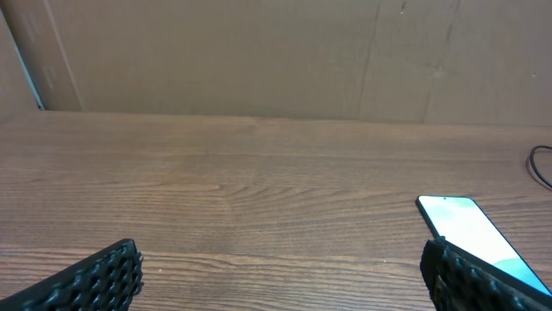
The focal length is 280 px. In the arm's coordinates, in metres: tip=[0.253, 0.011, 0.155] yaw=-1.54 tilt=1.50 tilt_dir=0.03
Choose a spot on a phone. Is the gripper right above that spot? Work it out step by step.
Phone: pixel (457, 219)
Going straight down, the gripper lands: below the image
Gap right in the image ≈ 0.228 m
Gap up in the image ≈ 0.190 m
Image right, in the arm's axes = (cos(yaw), sin(yaw)) = (cos(-1.54), sin(-1.54)) = (0.031, -1.000)
Image up, in the arm's axes = (-sin(yaw), cos(yaw)) = (1.000, 0.031)
Move = gap right × image right + gap up × image up = 0.228 × (0.031, -1.000) + 0.190 × (1.000, 0.031) = (0.197, -0.222) m
Target = tip + move = (0.253, 0.011) + (0.197, -0.222) = (0.450, -0.211) m
Distance to move = √(0.197² + (-0.222)²) = 0.297 m
Lined up (within 0.02 m)? 0.297 ≥ 0.02, so no
